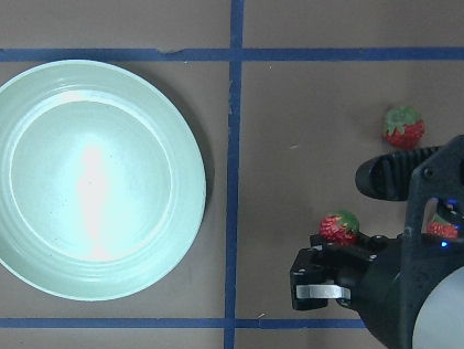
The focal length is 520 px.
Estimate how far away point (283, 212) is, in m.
0.45
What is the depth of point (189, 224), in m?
0.43
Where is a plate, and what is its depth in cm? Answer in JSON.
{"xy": [84, 172], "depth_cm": 43.6}
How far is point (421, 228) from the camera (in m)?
0.25
